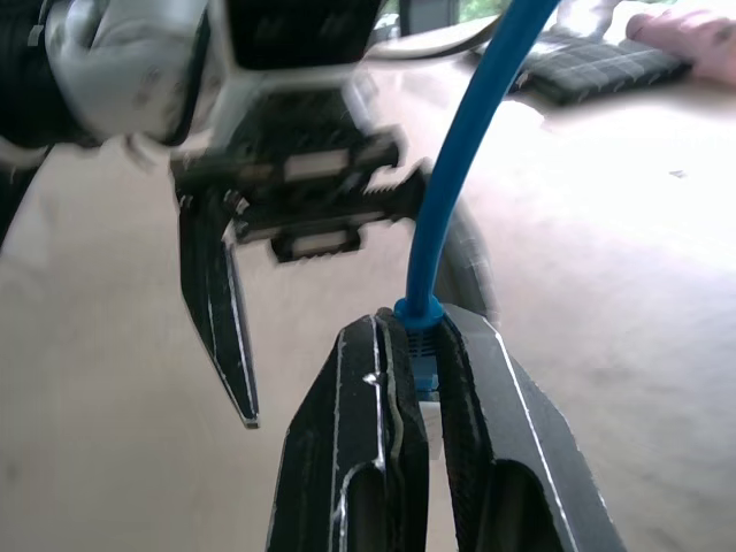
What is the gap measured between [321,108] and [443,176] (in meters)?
0.091

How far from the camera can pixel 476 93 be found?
2.72 inches

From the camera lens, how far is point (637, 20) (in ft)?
1.607

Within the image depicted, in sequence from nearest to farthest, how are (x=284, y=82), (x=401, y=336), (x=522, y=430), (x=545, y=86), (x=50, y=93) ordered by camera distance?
(x=522, y=430) → (x=401, y=336) → (x=284, y=82) → (x=50, y=93) → (x=545, y=86)

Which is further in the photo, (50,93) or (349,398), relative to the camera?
(50,93)

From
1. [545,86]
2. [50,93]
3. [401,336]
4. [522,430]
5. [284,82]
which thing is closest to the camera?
[522,430]

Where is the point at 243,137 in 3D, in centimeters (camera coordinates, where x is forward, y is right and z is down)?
(15.0, -3.9, -4.6)

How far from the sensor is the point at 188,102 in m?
0.191

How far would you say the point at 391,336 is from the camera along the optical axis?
83mm

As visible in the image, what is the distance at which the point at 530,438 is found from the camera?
0.198 ft

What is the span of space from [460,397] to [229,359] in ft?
0.245

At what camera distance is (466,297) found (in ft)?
0.490

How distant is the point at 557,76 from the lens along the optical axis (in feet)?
1.347

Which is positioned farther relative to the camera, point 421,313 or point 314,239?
point 314,239

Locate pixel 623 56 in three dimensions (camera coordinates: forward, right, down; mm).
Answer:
(439, 252, -212)

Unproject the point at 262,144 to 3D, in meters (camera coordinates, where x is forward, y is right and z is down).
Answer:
(0.148, -0.032, -0.043)

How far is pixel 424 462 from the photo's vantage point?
0.211 ft

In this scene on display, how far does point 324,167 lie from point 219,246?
1.68 inches

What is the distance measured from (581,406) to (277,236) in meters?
0.126

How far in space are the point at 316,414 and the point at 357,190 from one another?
0.105m

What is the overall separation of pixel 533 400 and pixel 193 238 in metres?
0.111

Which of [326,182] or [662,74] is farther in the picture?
[662,74]

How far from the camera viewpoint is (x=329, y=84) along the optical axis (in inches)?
5.77
